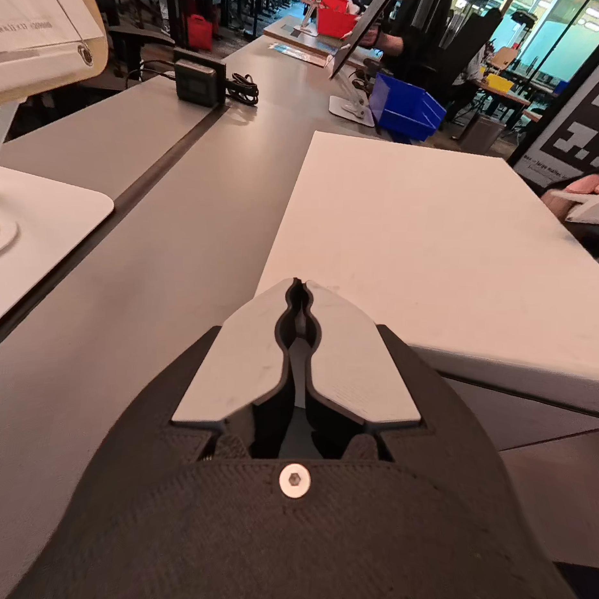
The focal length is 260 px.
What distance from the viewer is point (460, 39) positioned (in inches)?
68.96

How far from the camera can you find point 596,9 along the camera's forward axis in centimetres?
426.5

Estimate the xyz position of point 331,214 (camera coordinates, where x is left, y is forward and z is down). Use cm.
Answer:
(-2.6, 20.2, -6.7)

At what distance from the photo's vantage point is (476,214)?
216 mm

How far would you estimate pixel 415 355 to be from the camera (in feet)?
0.27

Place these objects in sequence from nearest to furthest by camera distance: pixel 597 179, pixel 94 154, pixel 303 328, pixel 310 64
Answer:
pixel 303 328
pixel 597 179
pixel 94 154
pixel 310 64

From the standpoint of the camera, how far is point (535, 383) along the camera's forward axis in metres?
0.13

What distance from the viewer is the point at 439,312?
143mm

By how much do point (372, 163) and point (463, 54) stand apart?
2307 mm

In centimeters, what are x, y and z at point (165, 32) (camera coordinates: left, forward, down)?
(171.8, 340.4, -346.4)

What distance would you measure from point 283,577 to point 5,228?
353 mm

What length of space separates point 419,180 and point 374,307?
0.18 metres

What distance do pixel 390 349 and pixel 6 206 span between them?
0.38 metres

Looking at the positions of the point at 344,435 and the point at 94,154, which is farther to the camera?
the point at 94,154

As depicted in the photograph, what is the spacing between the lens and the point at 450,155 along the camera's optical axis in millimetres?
307

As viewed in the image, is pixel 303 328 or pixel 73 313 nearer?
pixel 303 328

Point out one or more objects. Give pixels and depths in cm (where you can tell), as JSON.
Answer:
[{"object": "blue bin", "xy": [409, 112]}, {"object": "black-and-white marker board", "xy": [580, 134], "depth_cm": 62.5}, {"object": "black power adapter", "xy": [199, 81], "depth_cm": 52.9}, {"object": "flat white box", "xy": [530, 422], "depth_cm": 16.3}, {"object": "grey table", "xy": [143, 258], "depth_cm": 27.1}, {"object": "instruction sheet", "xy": [37, 31], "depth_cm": 18.0}]

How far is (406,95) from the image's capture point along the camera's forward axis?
1038mm
